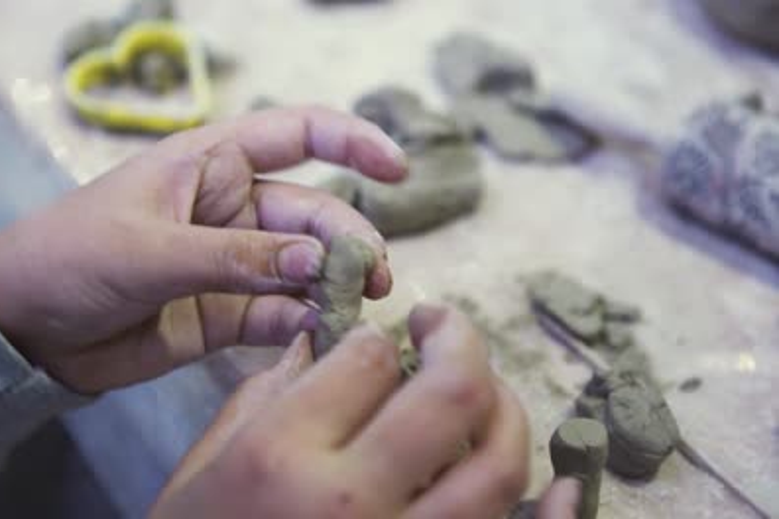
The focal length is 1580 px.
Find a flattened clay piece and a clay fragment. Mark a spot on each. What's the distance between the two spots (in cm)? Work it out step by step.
Flattened clay piece: pixel (425, 191), depth ≈ 56.6 cm
Clay fragment: pixel (524, 128), depth ≈ 61.4 cm
Gap in the image plane ≈ 4.9 cm
Depth gap = 61.4 - 56.6 = 4.8 cm
Distance = √(gap in the image plane² + depth gap²) = √(4.9² + 4.8²) = 6.9 cm
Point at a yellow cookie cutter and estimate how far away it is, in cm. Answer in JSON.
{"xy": [120, 65], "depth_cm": 63.1}
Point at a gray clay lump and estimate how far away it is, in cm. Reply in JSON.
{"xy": [341, 289], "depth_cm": 46.7}
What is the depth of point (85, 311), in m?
0.49
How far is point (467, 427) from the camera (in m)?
0.41
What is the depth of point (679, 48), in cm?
66.1
